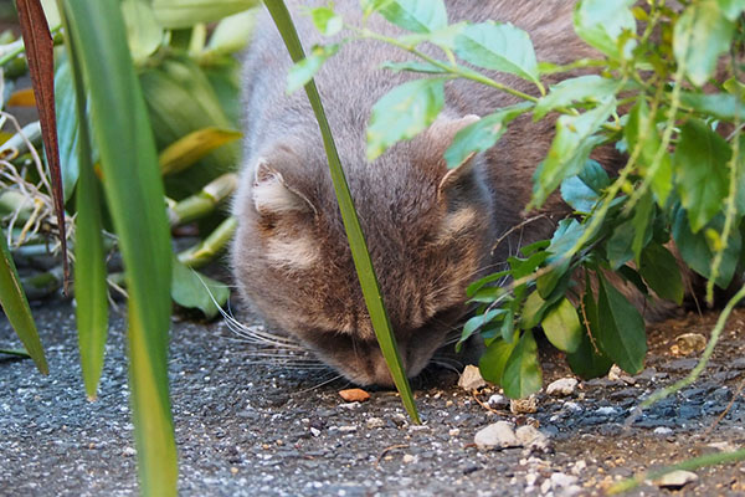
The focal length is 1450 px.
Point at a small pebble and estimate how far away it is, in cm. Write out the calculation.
Location: (676, 480)
Endpoints: (653, 482), (697, 476)
Apparent span = sqrt((697 - 653)^2 + (482 - 476)^2) = 44 px
Physical span: about 1.7 cm
Depth = focal length * physical span / apparent span = 1450 * 1.7 / 44 = 56.0 cm
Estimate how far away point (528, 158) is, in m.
0.76
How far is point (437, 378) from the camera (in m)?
0.73
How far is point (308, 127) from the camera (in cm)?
73.1
